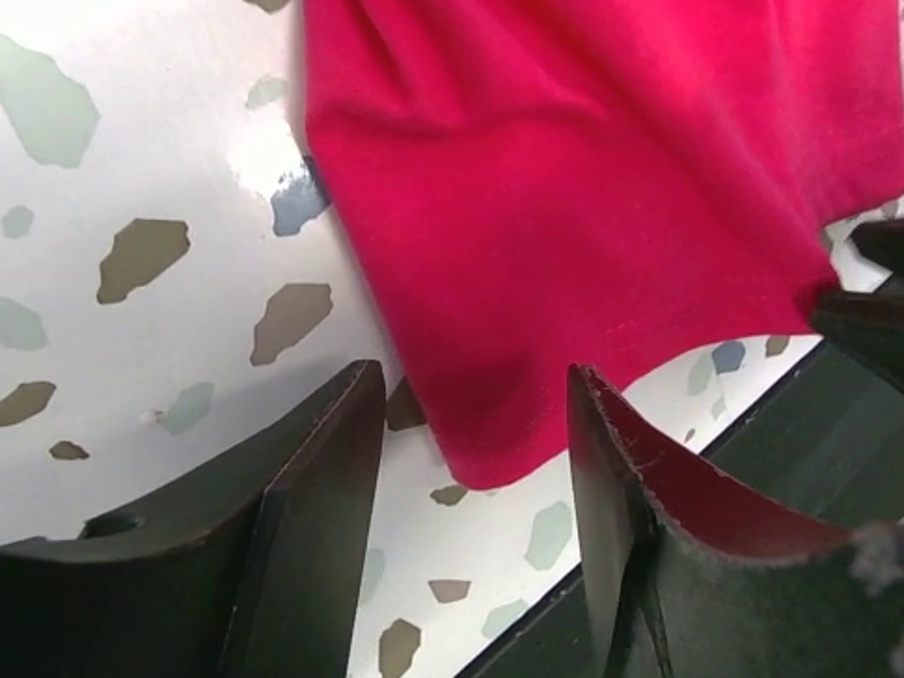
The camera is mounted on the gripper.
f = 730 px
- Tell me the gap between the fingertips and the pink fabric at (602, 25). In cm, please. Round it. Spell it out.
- Eight centimetres
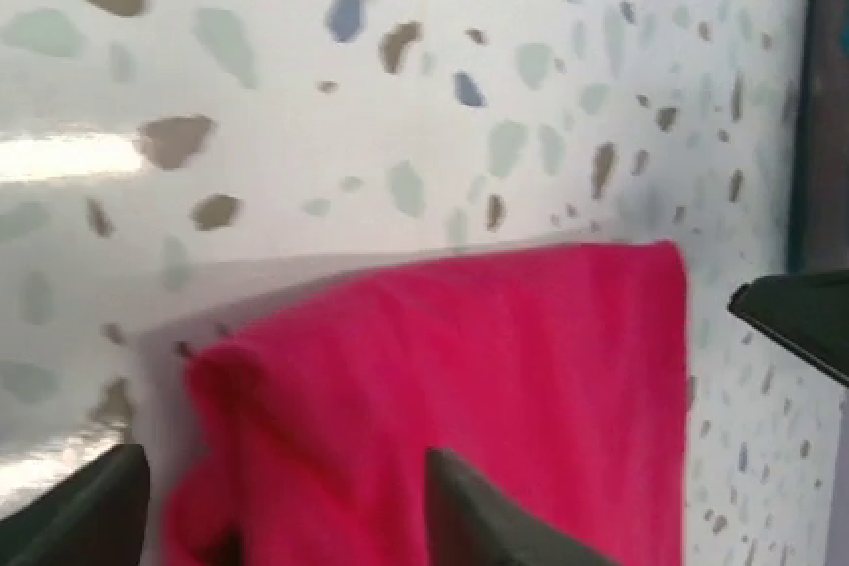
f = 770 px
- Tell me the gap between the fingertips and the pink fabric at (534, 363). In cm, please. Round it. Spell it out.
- Fourteen centimetres
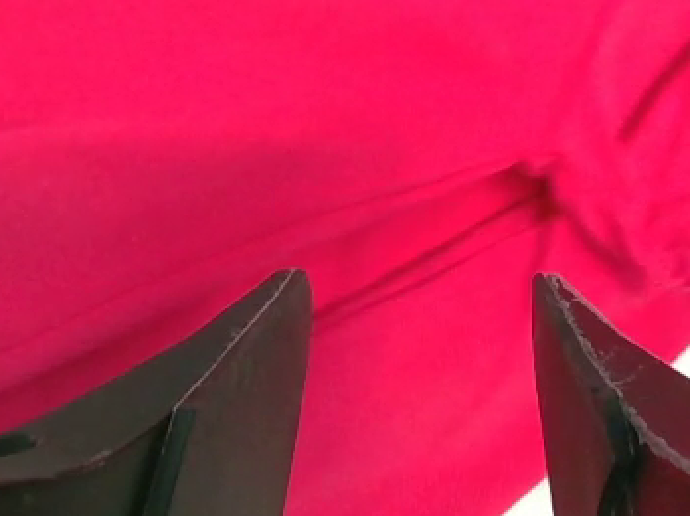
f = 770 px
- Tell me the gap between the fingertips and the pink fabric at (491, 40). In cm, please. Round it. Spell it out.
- Eleven centimetres
